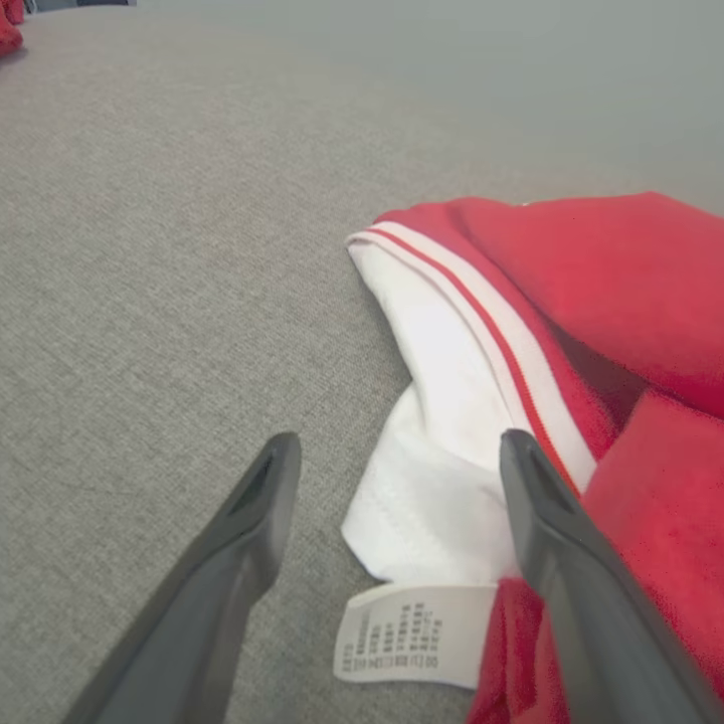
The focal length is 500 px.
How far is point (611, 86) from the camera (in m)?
0.497
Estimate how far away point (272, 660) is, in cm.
11.0
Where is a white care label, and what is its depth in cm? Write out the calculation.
Pixel: (404, 634)
Opposite edges: (411, 681), (416, 586)
Apparent span = √((416 - 411)² + (681 - 586)²) = 95 px
Real span ≈ 2.0 cm
Depth = focal length · real span / apparent span = 500 · 2.0 / 95 = 10.5 cm
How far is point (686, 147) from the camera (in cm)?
49.5
